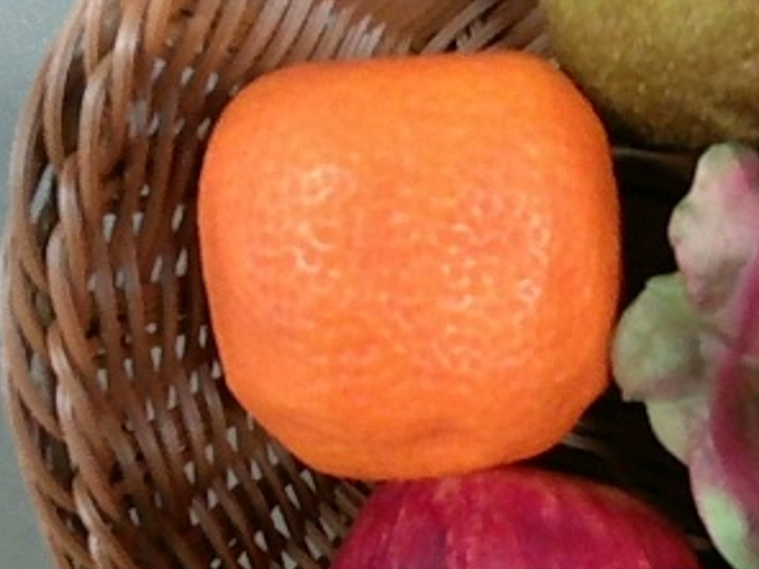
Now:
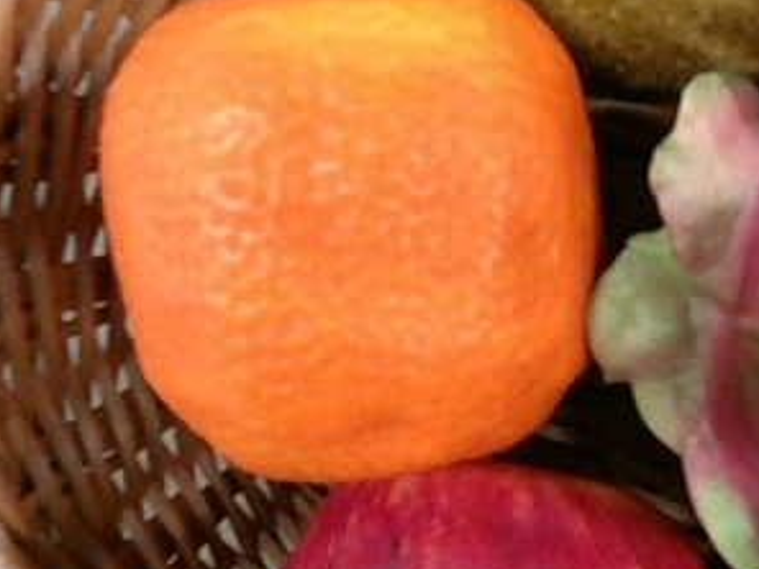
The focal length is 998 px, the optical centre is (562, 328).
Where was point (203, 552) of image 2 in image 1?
[258, 537]
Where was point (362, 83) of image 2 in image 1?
[435, 149]
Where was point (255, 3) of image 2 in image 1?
[346, 78]
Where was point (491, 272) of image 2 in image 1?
[534, 309]
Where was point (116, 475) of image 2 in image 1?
[187, 467]
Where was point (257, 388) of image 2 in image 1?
[336, 400]
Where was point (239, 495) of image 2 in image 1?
[289, 487]
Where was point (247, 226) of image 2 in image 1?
[334, 265]
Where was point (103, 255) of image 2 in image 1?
[185, 275]
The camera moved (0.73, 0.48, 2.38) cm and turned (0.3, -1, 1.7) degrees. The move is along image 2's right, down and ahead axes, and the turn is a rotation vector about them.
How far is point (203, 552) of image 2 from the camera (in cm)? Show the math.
Match in image 1: (258, 537)
Lens distortion: small
With the camera's turn undone = (258, 537) rotated by (-0.3, 1, -1.7) degrees = (283, 550)
Shift in x = 283 − 203 = 80 px
Pixels from centre = 283 − 562 = -279 px
Depth = (focal length × move right − pixels from centre × move ahead) ÷ shift = (998 × 0.73 − (-279) × 2.38) ÷ 80 = (728.54 − (-664.02)) ÷ 80 = 1392.56 ÷ 80 = 17.4 cm
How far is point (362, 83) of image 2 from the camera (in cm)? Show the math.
Match in image 1: (435, 149)
Lens distortion: small
With the camera's turn undone = (435, 149) rotated by (-0.3, 1, -1.7) degrees = (448, 158)
Shift in x = 448 − 362 = 86 px
Pixels from centre = 448 − 562 = -114 px
Depth = (focal length × move right − pixels from centre × move ahead) ÷ shift = (998 × 0.73 − (-114) × 2.38) ÷ 86 = (728.54 − (-271.32)) ÷ 86 = 999.86 ÷ 86 = 11.6 cm
